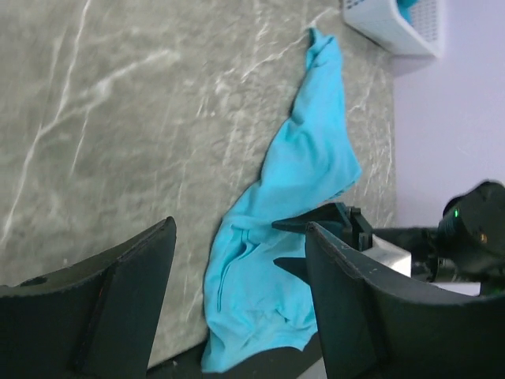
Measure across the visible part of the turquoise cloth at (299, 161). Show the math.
True span ≈ 50.5 cm
Edge pixels: (244, 359), (334, 39)
Span in pixels = √((334 - 244)² + (359 - 39)²) = 332 px
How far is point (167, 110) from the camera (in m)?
0.310
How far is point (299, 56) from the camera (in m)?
0.476
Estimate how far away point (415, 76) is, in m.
0.766
